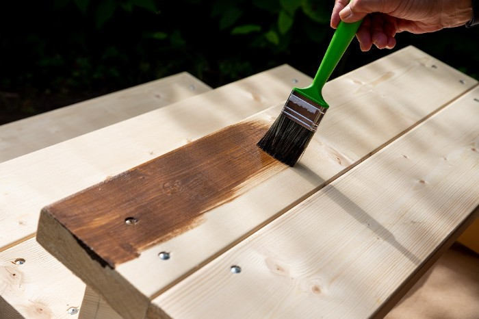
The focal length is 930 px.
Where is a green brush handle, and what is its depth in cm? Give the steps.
Location: (330, 60)
Edges: (311, 98), (360, 20)
Span in the image = √((360 − 311)² + (98 − 20)²) = 92 px
Physical span ≈ 10.5 cm
Depth = focal length × physical span / span in the image = 930 × 10.5 / 92 = 106.1 cm
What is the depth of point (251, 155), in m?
1.05
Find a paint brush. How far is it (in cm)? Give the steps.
Location: (306, 105)
Edges: (276, 158), (358, 21)
Span in the image = √((358 − 276)² + (158 − 21)²) = 160 px
Physical span ≈ 18.1 cm
Depth = focal length × physical span / span in the image = 930 × 18.1 / 160 = 105.2 cm
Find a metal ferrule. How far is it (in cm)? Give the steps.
Location: (304, 111)
Edges: (287, 100), (320, 121)
Span in the image = √((320 − 287)² + (121 − 100)²) = 39 px
Physical span ≈ 4.5 cm
Depth = focal length × physical span / span in the image = 930 × 4.5 / 39 = 107.3 cm
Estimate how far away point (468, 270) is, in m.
1.39
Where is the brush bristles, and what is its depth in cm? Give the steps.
Location: (286, 140)
Edges: (258, 146), (313, 134)
Span in the image = √((313 − 258)² + (146 − 134)²) = 56 px
Physical span ≈ 6.4 cm
Depth = focal length × physical span / span in the image = 930 × 6.4 / 56 = 106.3 cm
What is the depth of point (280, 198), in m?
1.00
